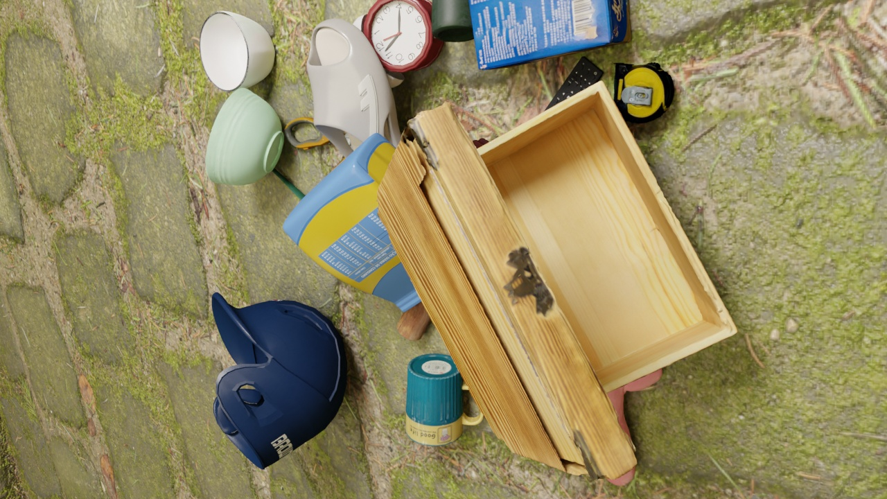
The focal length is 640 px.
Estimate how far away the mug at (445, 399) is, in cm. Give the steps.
Endpoints: (443, 353), (443, 445)
Real size ≈ 13.1 cm
Size in pixels = 445 - 353 = 92 px
Distance from the camera = focal length × real size / size in pixels = 640 × 13.1 / 92 = 91.1 cm
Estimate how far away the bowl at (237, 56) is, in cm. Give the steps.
Endpoints: (230, 11), (230, 91)
Real size ≈ 12.1 cm
Size in pixels = 91 - 11 = 80 px
Distance from the camera = focal length × real size / size in pixels = 640 × 12.1 / 80 = 96.8 cm
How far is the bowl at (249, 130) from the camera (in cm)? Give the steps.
Endpoints: (243, 87), (243, 185)
Real size ≈ 14.9 cm
Size in pixels = 185 - 87 = 98 px
Distance from the camera = focal length × real size / size in pixels = 640 × 14.9 / 98 = 97.3 cm
